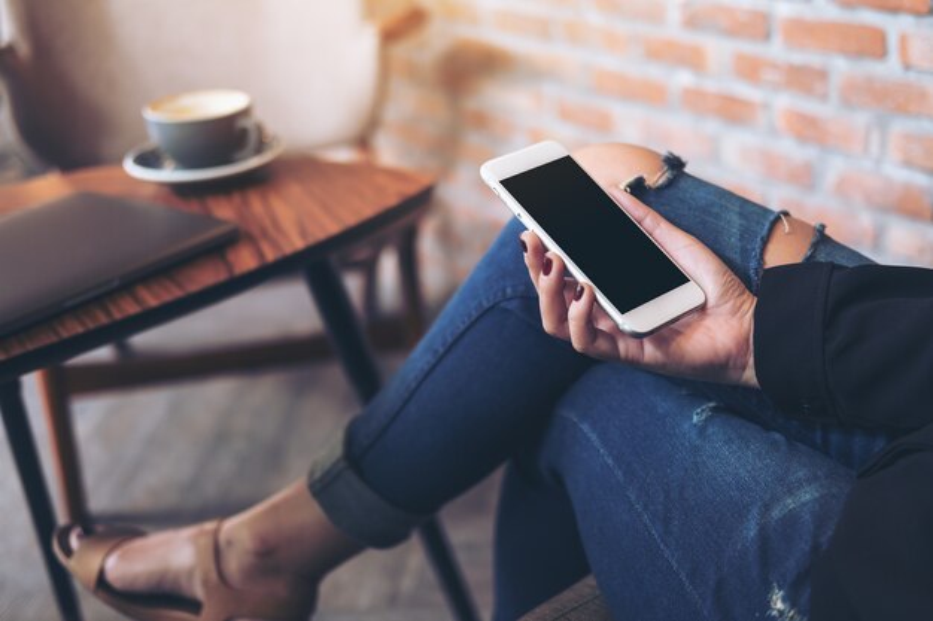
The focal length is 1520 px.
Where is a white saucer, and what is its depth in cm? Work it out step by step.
Position in the image: (176, 173)
Edges: (124, 169), (280, 152)
Span in pixels = √((280 − 124)² + (169 − 152)²) = 157 px
Actual span ≈ 12.5 cm
Distance from the camera = focal length × actual span / span in pixels = 1520 × 12.5 / 157 = 121.0 cm
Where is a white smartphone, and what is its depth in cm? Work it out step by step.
Position in the image: (593, 239)
Edges: (504, 155), (677, 319)
Span in pixels = √((677 − 504)² + (319 − 155)²) = 238 px
Actual span ≈ 14.7 cm
Distance from the camera = focal length × actual span / span in pixels = 1520 × 14.7 / 238 = 93.9 cm
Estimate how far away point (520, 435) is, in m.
0.985
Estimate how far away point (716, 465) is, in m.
0.880
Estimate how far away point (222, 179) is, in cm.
119.5
